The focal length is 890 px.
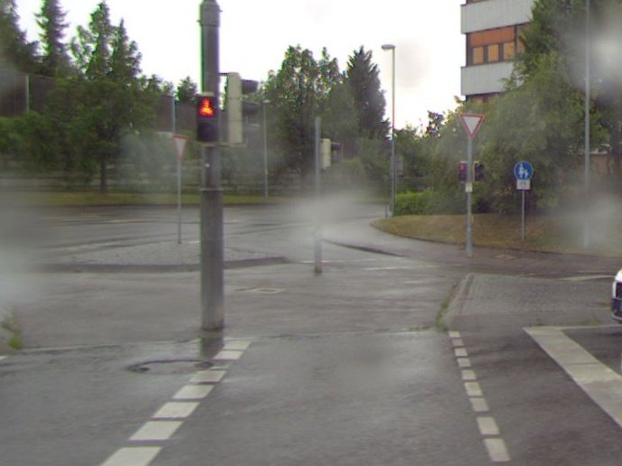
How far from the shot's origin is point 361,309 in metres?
12.7

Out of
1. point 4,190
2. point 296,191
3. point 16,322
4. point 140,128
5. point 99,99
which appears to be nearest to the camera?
point 16,322

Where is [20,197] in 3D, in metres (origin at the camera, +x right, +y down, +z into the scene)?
(-14.60, -1.85, 50.87)

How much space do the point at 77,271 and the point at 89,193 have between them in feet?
132

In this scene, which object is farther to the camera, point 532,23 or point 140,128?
point 140,128

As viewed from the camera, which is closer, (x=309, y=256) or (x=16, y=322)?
(x=16, y=322)

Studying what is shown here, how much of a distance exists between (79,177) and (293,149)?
2192 cm

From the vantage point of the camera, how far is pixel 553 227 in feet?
89.3

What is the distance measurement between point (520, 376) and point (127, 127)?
151 ft

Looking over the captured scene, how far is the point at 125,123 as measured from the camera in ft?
189

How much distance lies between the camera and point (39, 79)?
60.7 m

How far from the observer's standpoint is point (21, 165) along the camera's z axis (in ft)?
188

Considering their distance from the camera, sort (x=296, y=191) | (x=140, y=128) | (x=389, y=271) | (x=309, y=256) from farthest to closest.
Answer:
(x=296, y=191) > (x=140, y=128) > (x=309, y=256) > (x=389, y=271)

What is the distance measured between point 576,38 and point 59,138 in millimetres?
40030

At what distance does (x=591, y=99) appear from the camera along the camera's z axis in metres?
29.3

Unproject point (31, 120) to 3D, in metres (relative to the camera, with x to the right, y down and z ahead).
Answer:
(-16.06, -6.50, 57.93)

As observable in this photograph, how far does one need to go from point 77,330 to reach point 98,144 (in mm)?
47491

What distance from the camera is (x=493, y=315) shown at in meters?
12.1

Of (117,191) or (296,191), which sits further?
(296,191)

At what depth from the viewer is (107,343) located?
32.3ft

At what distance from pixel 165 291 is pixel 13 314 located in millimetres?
2949

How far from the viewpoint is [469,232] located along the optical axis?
28.3 m

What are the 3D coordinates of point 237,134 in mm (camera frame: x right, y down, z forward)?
(-861, -1199, 11608)
